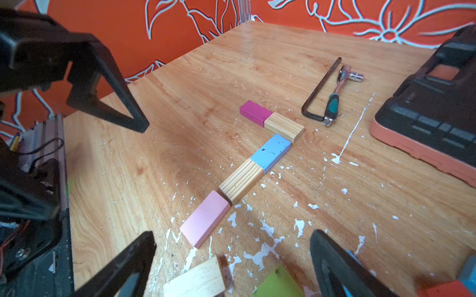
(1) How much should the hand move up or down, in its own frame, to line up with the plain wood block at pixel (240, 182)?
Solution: down: 2 in
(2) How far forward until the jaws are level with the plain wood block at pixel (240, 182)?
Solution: 5 in
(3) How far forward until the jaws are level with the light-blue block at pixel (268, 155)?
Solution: 6 in
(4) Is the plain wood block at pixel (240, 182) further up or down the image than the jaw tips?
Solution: up
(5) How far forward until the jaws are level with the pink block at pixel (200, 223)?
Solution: 3 in
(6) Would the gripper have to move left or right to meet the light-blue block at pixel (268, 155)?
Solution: right
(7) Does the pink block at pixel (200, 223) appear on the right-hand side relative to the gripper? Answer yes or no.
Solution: no
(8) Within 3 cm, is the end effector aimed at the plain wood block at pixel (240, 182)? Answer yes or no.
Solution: no
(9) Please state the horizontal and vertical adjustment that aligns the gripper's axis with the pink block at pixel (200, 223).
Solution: left: 2 in, down: 3 in
